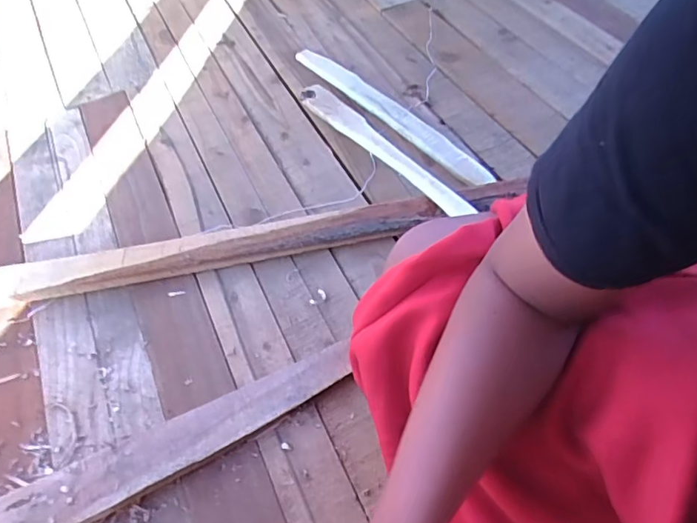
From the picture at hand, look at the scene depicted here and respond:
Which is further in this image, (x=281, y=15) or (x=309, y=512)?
(x=281, y=15)

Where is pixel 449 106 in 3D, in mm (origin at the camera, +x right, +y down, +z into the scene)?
(176, -267, 870)

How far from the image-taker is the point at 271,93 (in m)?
0.933

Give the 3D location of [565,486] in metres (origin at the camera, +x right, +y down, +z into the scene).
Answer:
(0.167, 0.173, 0.372)

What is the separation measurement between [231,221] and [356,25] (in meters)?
0.561

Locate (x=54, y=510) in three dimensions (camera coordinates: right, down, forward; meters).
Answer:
(-0.277, 0.237, 0.498)

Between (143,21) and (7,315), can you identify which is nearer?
(7,315)

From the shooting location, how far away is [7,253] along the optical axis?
755 millimetres

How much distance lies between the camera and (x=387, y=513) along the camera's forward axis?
31.6cm

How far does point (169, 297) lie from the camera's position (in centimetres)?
67.2

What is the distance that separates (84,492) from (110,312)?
0.238 metres

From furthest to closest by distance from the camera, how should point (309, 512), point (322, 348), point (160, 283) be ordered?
point (160, 283) → point (322, 348) → point (309, 512)

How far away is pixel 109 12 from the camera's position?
1.151 m

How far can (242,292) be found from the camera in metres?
0.662

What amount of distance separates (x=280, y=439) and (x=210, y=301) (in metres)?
0.208

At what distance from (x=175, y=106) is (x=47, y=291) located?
1.350ft

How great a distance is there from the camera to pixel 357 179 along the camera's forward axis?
0.786 meters

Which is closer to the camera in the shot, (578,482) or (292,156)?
(578,482)

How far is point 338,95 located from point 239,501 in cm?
66.1

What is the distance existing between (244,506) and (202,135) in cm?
59.6

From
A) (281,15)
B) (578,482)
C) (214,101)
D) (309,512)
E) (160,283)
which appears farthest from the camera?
(281,15)

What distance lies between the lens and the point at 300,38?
1.031m

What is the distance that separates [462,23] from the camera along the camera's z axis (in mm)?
1027
